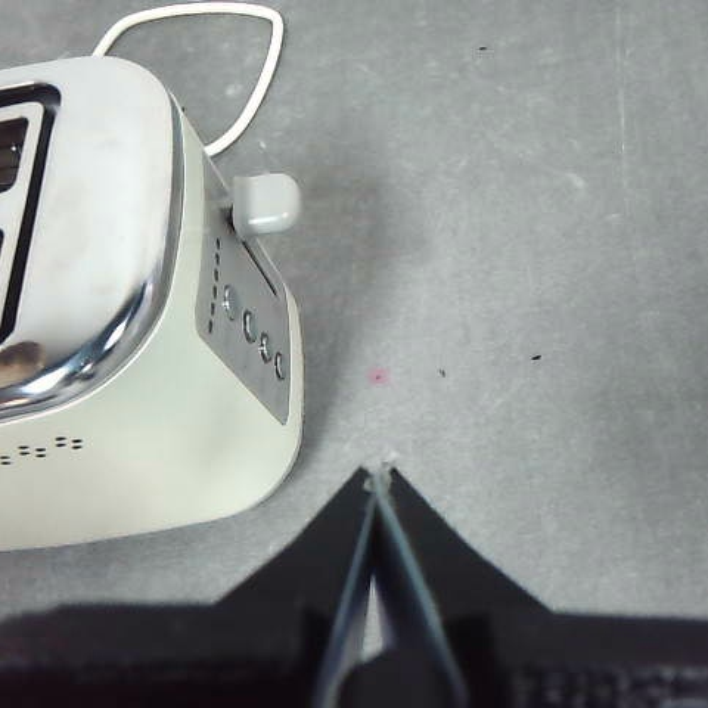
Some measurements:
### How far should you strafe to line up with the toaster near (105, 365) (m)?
0.088 meters to the left.

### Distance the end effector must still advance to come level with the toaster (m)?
Around 0.079 meters.

